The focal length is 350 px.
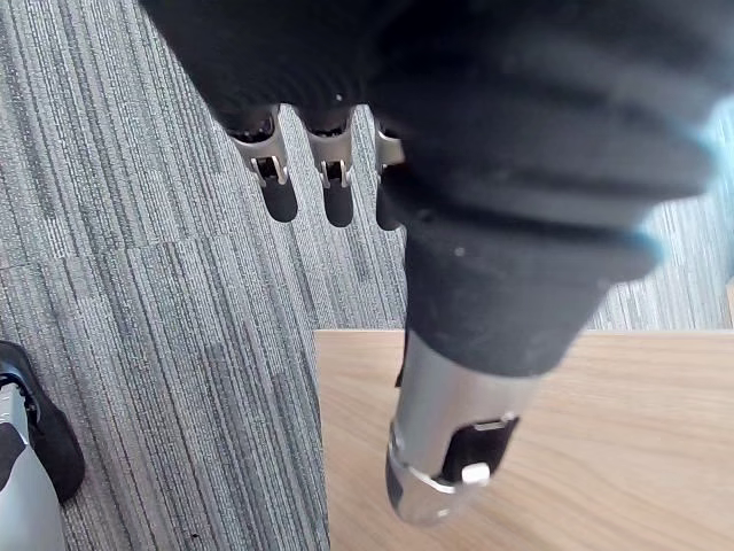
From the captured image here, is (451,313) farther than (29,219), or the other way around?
(29,219)

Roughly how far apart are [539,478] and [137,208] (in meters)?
0.536

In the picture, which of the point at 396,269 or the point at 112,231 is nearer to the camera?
the point at 112,231

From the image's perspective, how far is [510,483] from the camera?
0.251m

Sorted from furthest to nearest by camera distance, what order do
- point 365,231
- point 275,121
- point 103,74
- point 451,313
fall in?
point 365,231
point 103,74
point 275,121
point 451,313

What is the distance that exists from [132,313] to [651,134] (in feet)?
1.755

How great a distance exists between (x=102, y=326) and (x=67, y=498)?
19.5 centimetres

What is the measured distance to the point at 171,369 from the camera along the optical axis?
46.2 cm

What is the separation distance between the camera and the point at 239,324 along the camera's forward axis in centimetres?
51.7

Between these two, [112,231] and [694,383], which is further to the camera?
[112,231]

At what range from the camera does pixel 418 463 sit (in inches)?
2.68

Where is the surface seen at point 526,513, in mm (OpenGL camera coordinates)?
(105, -160, -243)

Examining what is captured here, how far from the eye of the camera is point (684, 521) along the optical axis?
0.170 m

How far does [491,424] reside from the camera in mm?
60

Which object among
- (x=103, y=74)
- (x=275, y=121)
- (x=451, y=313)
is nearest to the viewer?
(x=451, y=313)

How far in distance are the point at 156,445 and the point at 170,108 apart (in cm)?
45.6

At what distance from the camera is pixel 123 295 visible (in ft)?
1.453

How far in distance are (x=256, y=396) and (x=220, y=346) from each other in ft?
0.304

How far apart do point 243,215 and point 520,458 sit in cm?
48.1

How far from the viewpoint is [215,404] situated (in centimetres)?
48.7

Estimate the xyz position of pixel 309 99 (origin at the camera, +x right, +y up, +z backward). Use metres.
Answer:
(-0.013, 0.036, -0.068)

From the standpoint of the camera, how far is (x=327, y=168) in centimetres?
16.6

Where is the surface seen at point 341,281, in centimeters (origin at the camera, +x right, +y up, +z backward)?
(-6.5, 0.7, -62.2)
